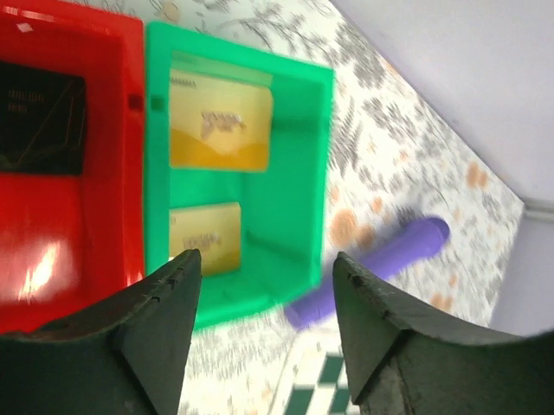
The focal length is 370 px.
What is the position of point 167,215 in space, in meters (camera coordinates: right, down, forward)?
(-0.052, 0.004, 0.174)

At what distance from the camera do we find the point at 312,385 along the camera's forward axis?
392 mm

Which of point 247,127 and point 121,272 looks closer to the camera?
point 121,272

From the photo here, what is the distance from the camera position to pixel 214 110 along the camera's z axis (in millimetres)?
230

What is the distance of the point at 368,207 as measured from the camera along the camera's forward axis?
404 mm

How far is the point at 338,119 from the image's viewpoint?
0.35m

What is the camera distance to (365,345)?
0.10m

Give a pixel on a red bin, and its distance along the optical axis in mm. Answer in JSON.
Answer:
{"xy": [14, 173], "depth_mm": 178}

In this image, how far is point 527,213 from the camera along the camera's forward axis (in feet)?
2.38

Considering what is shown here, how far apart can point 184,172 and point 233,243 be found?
0.229ft

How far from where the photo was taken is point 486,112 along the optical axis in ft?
1.45

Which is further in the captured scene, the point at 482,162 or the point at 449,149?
the point at 482,162

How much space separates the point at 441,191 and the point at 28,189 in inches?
18.30

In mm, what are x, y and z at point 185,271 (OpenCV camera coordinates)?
(-29, 20, 119)

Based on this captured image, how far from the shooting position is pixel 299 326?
0.34m

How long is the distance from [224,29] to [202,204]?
126 mm

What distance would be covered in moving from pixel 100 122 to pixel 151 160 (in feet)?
0.13

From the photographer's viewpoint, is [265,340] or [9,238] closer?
[9,238]

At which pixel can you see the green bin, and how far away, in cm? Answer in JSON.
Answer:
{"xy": [295, 207], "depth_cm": 25.1}

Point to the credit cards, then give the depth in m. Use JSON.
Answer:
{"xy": [220, 121], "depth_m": 0.234}
